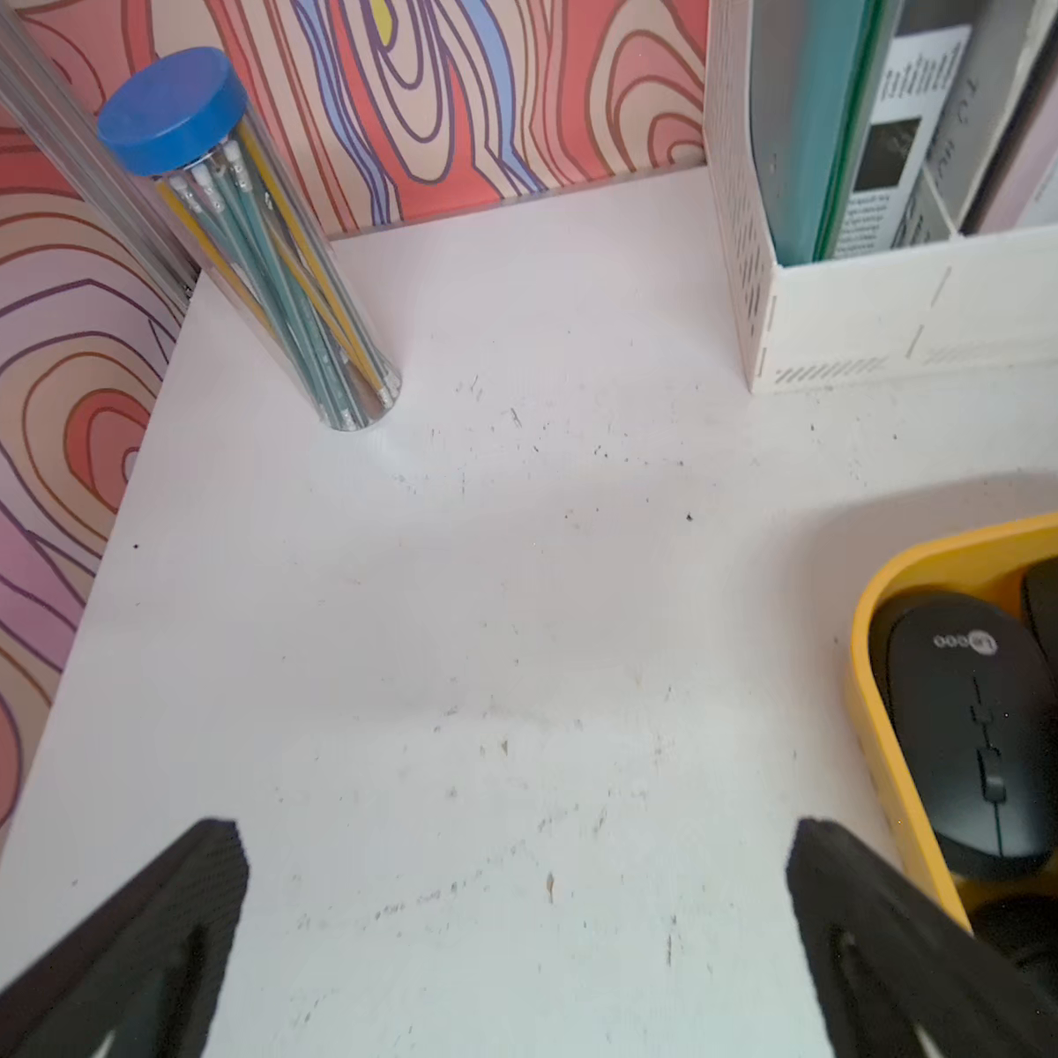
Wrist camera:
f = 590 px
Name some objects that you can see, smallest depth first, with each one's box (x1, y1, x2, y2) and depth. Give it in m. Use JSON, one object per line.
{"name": "teal book", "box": [749, 0, 900, 265], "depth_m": 0.228}
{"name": "clear tube with blue lid", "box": [98, 48, 400, 430], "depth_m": 0.256}

